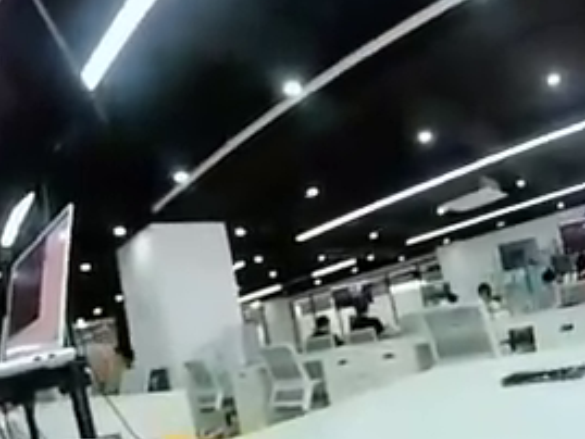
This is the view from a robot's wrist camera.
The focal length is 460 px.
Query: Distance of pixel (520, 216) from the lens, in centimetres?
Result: 507.1 cm
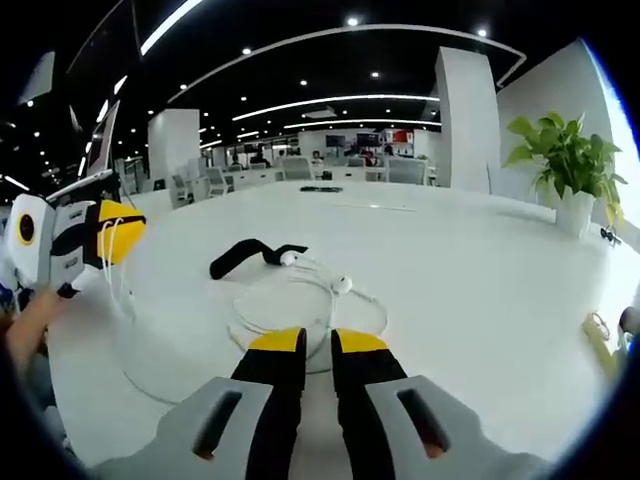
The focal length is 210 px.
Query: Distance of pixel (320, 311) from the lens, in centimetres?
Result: 15.3 cm
